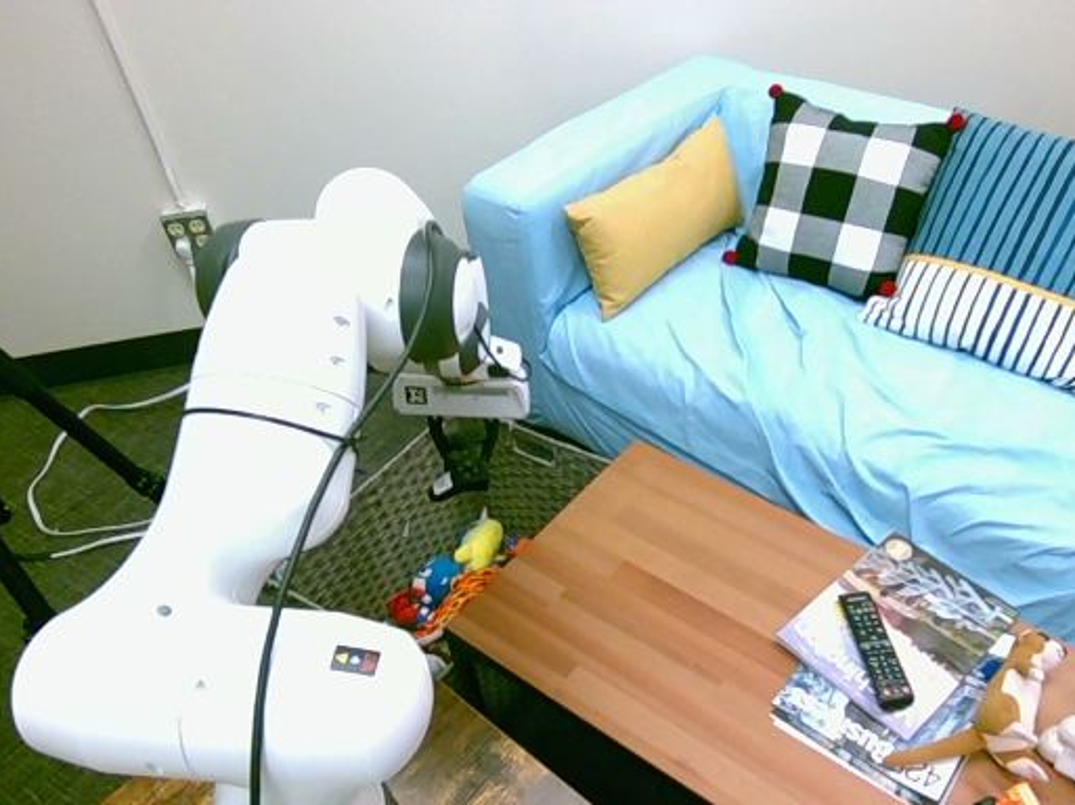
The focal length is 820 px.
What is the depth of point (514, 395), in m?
1.200
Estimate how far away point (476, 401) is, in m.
1.209
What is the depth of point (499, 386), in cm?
118.9
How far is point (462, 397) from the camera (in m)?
1.204
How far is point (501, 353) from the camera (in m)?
1.174
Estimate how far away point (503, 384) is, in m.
1.179
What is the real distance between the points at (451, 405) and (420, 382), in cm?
5.7
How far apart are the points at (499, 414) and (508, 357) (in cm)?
9.2
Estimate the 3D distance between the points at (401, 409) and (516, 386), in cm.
18.1
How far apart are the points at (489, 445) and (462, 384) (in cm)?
12.8
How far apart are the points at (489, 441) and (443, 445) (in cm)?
7.2
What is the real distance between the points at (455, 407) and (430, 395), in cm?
4.0
